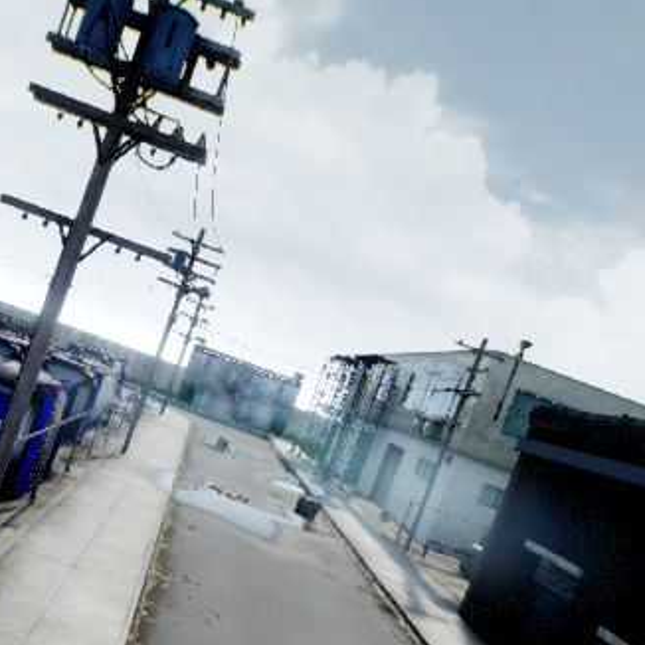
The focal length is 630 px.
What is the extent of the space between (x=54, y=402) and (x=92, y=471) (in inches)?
230

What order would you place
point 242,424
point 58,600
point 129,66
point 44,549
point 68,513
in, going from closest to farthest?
point 129,66
point 58,600
point 44,549
point 68,513
point 242,424

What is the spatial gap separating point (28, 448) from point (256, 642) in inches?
291

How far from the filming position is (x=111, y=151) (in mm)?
8120

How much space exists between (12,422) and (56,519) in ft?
26.2

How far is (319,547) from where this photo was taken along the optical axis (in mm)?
23130

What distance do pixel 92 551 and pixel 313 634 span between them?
18.0 feet

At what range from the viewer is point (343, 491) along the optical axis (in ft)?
132

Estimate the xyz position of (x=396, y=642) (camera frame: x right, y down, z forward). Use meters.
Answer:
(1.88, 8.27, 15.86)

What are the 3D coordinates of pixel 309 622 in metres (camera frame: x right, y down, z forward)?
(-0.33, 7.34, 14.79)

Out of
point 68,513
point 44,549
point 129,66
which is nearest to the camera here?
point 129,66

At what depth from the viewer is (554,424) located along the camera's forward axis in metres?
19.6

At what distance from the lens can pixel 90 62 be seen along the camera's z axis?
802 centimetres

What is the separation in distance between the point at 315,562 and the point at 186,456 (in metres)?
13.6

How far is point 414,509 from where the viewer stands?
32888mm

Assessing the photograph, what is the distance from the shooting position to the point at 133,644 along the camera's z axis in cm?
1017

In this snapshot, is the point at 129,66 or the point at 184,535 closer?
the point at 129,66

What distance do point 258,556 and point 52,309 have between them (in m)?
13.2

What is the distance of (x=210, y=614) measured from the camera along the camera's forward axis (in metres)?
12.9

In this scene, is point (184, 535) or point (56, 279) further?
point (184, 535)

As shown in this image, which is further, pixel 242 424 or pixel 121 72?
pixel 242 424

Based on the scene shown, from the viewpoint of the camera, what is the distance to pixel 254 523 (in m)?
22.9

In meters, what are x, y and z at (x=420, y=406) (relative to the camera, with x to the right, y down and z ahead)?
(5.58, 5.17, 38.23)
